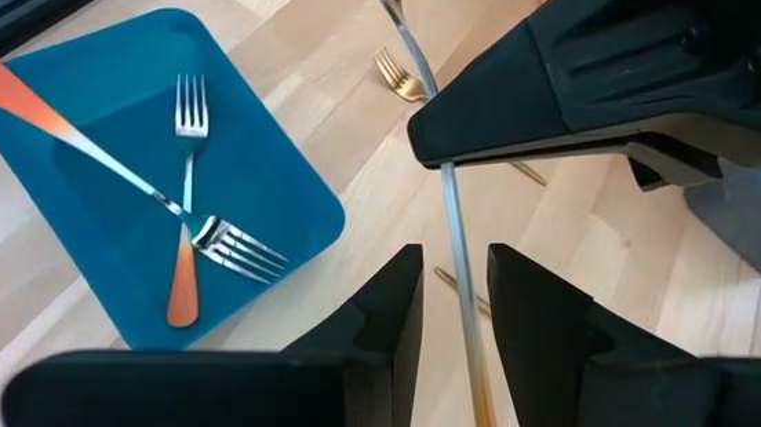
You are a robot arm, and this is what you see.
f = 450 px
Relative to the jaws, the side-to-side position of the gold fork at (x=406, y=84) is 1.7 centimetres left.
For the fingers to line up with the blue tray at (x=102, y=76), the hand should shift 21.0 centimetres left.
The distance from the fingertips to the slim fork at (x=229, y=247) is 23.3 centimetres.
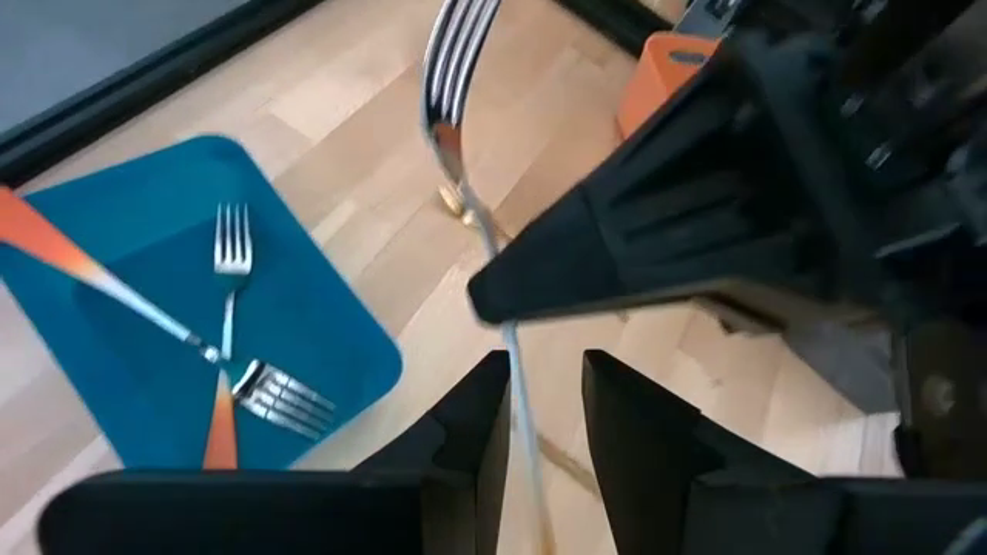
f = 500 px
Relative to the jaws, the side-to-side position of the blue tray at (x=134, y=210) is 22.4 centimetres left.
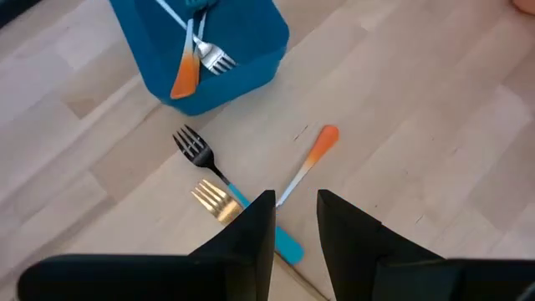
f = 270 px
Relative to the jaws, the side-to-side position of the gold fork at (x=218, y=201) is 6.0 centimetres left.
